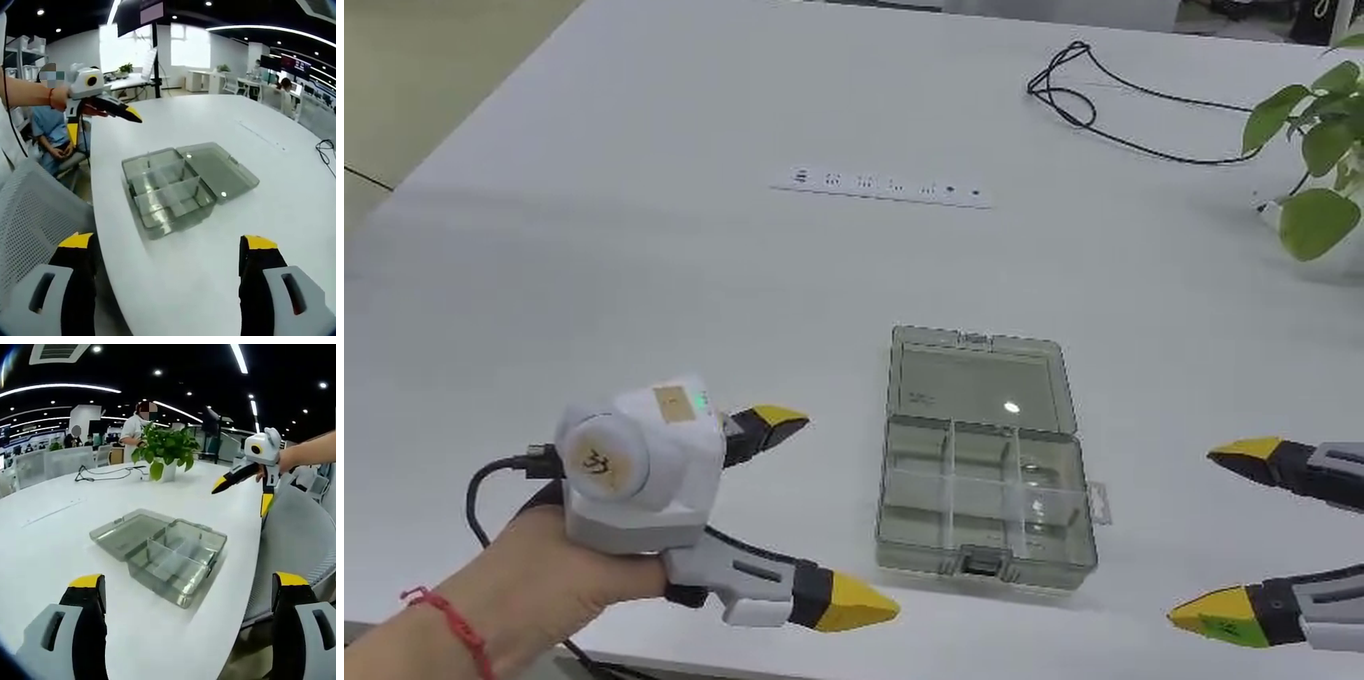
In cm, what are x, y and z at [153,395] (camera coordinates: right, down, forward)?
(-61.9, -380.2, 375.8)

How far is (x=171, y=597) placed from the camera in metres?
0.187

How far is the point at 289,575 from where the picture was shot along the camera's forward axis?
0.073 meters

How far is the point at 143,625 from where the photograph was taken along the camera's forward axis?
5.84 inches

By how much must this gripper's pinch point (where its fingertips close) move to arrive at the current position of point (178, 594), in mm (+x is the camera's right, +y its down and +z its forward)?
(-8, 42, 44)

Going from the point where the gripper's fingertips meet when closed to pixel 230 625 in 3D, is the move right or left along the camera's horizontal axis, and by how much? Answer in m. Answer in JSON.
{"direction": "right", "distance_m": 0.061}

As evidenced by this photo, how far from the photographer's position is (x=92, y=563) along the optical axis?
23.7 centimetres

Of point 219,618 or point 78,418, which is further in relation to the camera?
point 78,418

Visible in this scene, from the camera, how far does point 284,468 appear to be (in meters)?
0.258

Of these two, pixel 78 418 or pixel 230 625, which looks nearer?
pixel 230 625

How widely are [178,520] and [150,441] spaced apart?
1.746 feet

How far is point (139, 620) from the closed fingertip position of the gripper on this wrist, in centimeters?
11.2

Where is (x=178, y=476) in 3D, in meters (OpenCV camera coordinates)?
(0.060, -0.219, 0.896)

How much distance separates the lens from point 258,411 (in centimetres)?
324.5

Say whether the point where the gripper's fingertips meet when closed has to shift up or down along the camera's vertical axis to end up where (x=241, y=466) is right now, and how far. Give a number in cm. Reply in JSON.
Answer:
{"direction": "up", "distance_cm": 17.0}

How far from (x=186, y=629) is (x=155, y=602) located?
2.34 inches

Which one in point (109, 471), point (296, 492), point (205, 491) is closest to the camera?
point (296, 492)

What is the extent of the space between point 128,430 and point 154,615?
1525 millimetres

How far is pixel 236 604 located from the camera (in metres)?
0.175

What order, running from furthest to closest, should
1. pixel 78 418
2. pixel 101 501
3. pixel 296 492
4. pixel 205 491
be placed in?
pixel 78 418
pixel 205 491
pixel 101 501
pixel 296 492

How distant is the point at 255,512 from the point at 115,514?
0.495 m

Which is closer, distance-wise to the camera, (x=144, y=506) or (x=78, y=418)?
(x=144, y=506)

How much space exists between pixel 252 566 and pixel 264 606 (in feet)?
0.361

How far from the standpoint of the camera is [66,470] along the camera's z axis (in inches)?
36.19

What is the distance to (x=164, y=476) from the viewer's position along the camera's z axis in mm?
732

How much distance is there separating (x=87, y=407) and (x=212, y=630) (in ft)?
20.133

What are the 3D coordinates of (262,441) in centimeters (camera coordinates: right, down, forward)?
(19.0, -14.9, 23.1)
